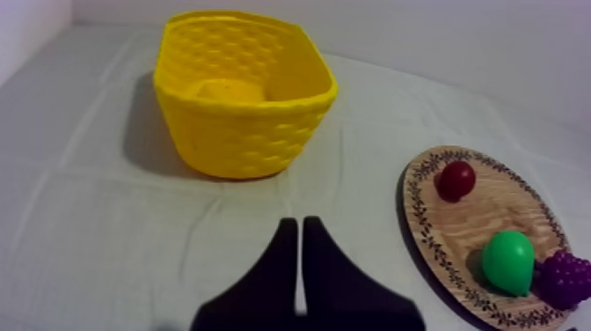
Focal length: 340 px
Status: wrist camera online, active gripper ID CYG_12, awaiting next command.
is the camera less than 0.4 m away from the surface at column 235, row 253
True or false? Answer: True.
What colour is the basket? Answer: Bright yellow
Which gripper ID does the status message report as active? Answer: The active gripper ID is CYG_12.
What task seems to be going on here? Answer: Probably moving toy produce between containers
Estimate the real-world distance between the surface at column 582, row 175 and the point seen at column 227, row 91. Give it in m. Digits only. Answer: 0.831
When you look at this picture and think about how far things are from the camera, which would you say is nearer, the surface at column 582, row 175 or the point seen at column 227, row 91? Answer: point seen at column 227, row 91
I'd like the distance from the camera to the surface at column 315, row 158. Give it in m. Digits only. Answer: 0.446
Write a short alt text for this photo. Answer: A robot gripper hovers over a white surface with a basket and a round patterned board holding toy-like produce.
